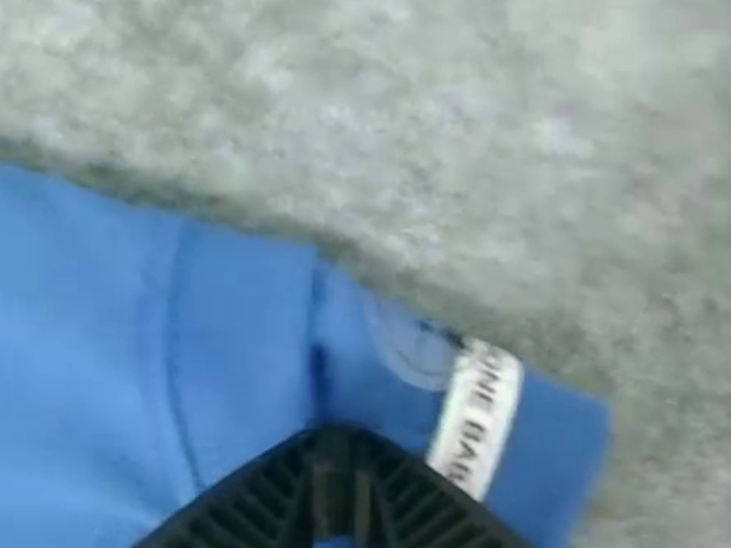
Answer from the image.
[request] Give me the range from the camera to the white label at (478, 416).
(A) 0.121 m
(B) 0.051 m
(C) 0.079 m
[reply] A
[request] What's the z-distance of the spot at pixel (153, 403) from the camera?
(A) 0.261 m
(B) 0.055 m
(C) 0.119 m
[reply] C
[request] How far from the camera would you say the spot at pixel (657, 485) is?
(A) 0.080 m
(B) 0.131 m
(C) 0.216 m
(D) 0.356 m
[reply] B
